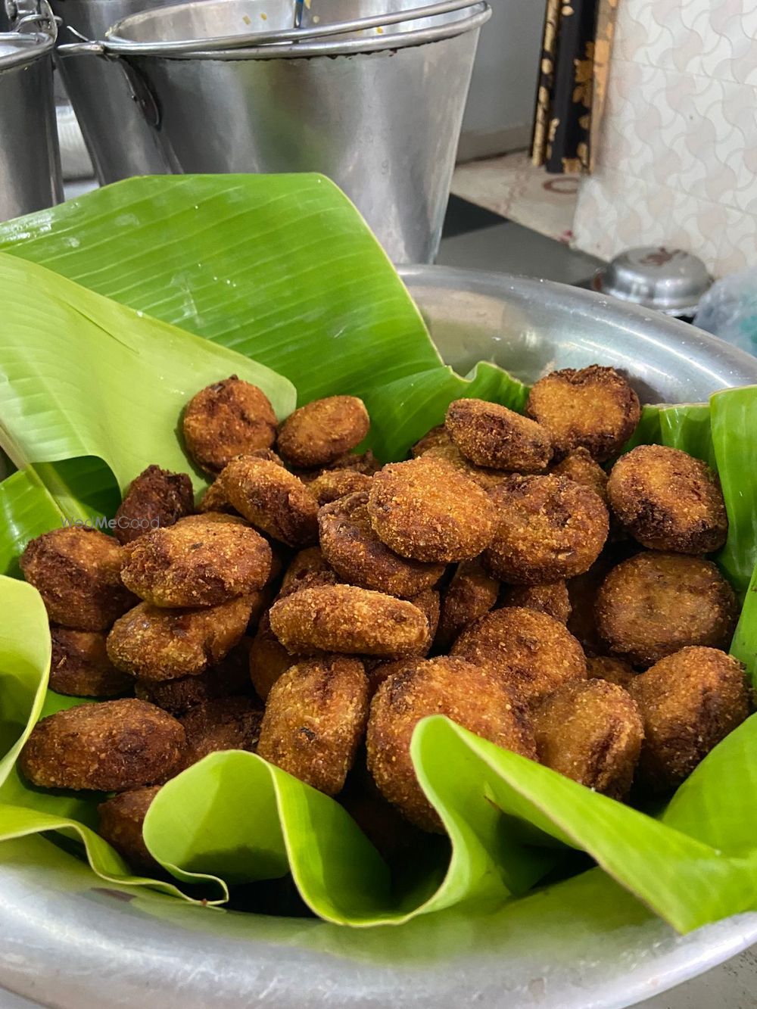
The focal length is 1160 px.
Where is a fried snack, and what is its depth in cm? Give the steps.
Pixel: (437, 699)
Opposite edges: (371, 771), (499, 680)
Size in the image = sqrt((499 - 371)^2 + (771 - 680)^2) = 157 px
Actual size: about 5.5 cm
Depth = focal length * actual size / size in the image = 1160 * 5.5 / 157 = 40.6 cm
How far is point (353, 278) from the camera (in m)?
0.567
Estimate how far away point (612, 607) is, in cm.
46.5
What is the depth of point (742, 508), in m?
0.468
